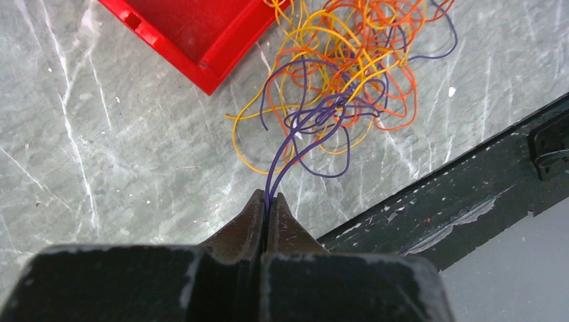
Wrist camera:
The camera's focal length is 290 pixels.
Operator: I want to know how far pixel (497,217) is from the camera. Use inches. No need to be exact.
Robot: 14 inches
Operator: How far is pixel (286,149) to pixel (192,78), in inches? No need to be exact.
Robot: 4 inches
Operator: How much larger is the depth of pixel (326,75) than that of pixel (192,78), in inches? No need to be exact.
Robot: 3 inches
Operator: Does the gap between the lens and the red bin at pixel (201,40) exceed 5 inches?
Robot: yes
